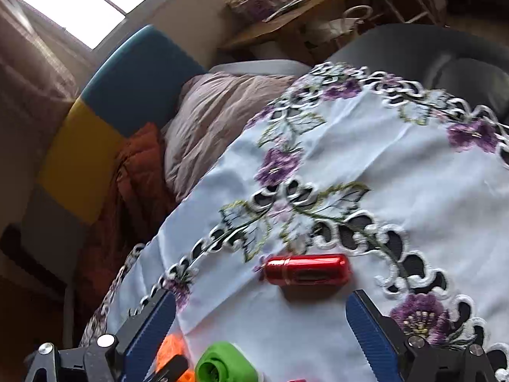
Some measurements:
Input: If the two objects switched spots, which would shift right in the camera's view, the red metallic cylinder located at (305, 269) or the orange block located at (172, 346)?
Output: the orange block
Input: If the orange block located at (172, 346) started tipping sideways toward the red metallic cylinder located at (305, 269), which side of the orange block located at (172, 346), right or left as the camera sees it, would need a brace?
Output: right
